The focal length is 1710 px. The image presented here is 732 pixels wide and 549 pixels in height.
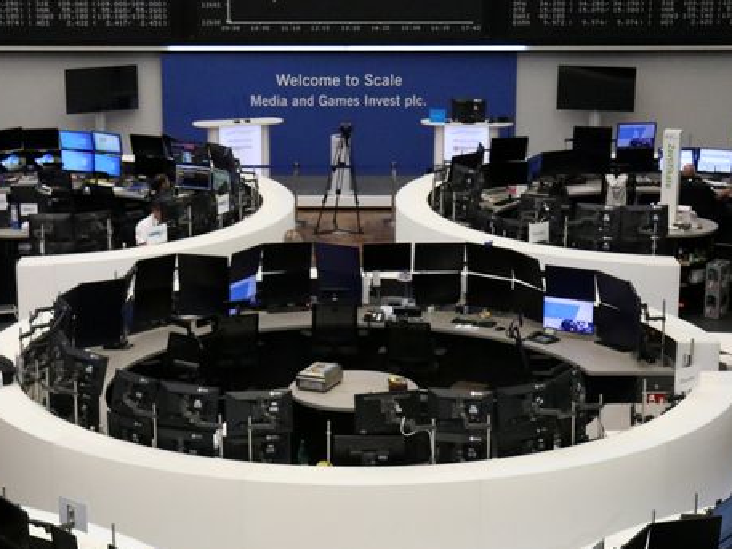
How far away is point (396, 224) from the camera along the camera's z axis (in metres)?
16.0

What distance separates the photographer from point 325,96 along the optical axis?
2028cm

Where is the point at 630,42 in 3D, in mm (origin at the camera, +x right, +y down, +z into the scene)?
(3049, -2682, 19969)

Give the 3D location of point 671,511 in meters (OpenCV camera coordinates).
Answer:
(1.79, 1.39, 10.05)

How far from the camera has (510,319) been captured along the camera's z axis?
1290cm

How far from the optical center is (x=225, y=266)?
12.8 m

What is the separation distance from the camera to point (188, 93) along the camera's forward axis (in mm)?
20185

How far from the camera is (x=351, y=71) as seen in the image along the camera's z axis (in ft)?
66.2

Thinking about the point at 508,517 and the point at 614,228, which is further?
the point at 614,228

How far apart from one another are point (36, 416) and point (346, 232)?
31.0ft

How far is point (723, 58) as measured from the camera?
20347 mm

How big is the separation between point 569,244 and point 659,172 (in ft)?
11.6

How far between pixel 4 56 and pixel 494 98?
5.81m

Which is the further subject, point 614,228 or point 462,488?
point 614,228

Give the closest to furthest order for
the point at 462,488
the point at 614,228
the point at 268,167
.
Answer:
the point at 462,488 < the point at 614,228 < the point at 268,167

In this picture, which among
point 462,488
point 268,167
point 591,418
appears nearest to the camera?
point 462,488

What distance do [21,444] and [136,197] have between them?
6.92 m

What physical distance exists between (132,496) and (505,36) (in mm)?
11612

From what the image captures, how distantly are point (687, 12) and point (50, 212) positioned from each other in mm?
7978

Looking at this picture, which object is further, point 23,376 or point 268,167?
point 268,167

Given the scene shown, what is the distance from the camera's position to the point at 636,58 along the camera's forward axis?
802 inches

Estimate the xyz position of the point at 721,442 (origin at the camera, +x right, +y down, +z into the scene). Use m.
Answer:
(2.14, 1.01, 10.36)

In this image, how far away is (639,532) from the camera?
8.21 meters
